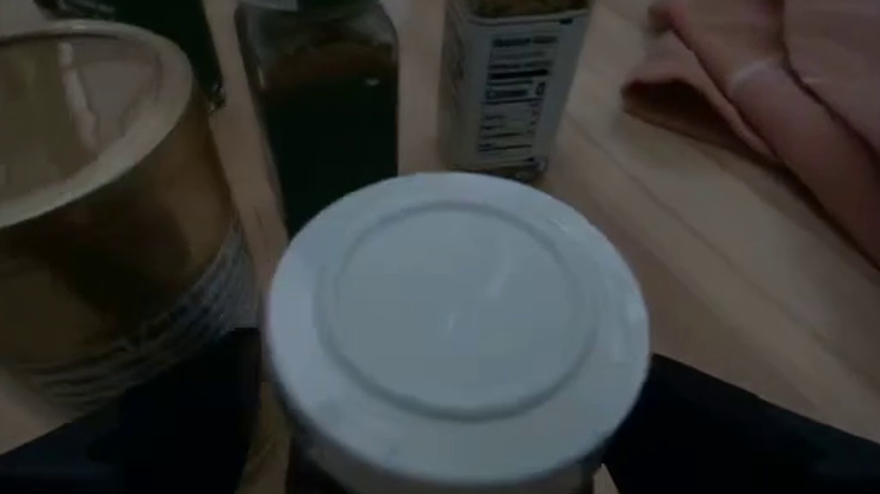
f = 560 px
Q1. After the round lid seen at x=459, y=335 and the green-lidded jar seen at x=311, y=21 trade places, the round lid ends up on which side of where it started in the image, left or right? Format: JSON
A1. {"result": "left"}

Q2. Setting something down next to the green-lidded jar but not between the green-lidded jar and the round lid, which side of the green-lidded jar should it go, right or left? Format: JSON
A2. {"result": "left"}

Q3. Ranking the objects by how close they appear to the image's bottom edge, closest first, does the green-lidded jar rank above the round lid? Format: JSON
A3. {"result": "no"}

